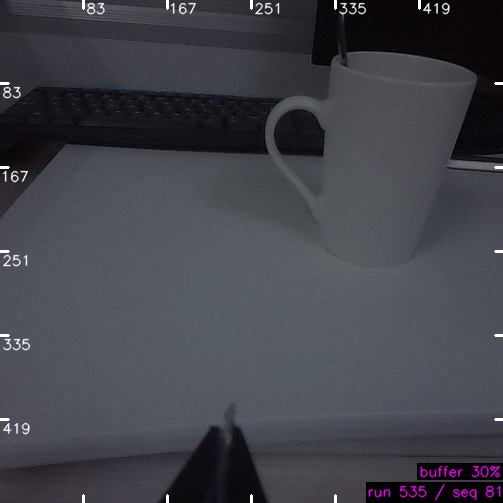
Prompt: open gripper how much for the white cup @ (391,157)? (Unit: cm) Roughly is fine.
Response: 11

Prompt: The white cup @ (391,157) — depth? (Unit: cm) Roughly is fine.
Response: 28

